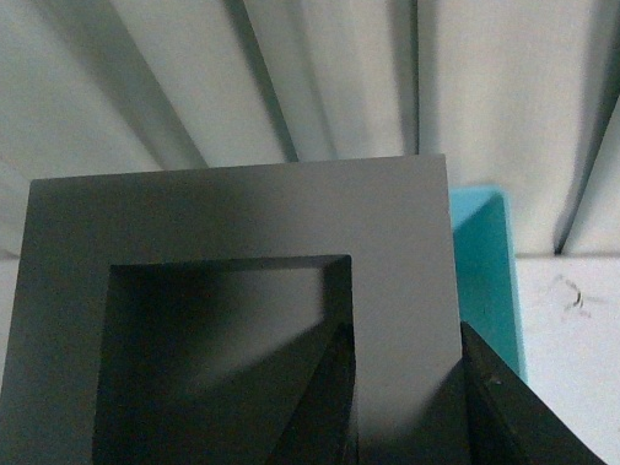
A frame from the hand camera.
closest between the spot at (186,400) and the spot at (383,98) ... the spot at (186,400)
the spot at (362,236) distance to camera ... 9 centimeters
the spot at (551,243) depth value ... 38 centimeters
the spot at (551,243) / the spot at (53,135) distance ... 39 centimeters
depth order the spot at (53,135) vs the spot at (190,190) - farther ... the spot at (53,135)
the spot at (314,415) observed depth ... 7 centimeters
